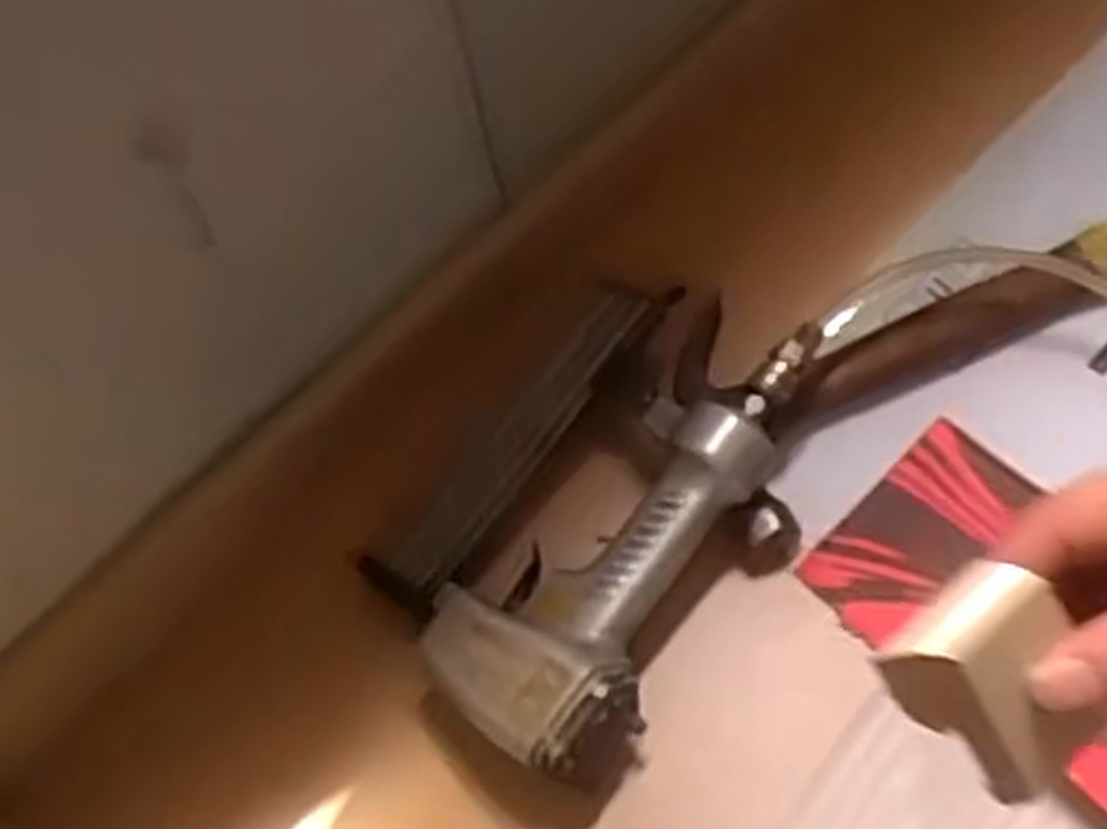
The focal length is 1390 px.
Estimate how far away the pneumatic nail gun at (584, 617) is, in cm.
71.9
